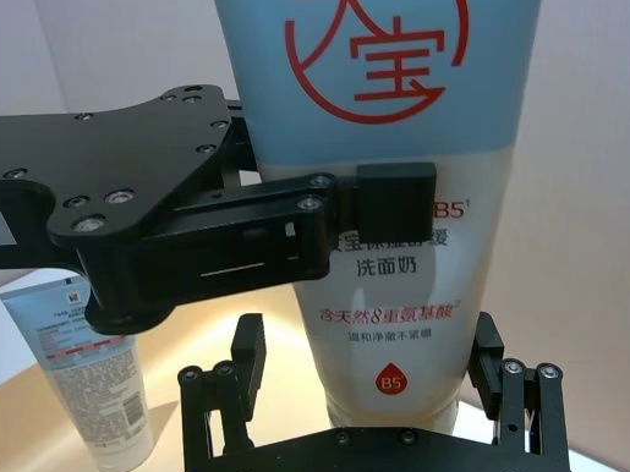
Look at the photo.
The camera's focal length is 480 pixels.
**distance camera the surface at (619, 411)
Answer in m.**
Depth: 0.344 m.

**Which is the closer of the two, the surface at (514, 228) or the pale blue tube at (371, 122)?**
The pale blue tube at (371, 122) is the nearer one.

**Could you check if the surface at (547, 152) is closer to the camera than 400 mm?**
Yes.

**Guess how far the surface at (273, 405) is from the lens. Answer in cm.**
Estimated at 44.6 cm.

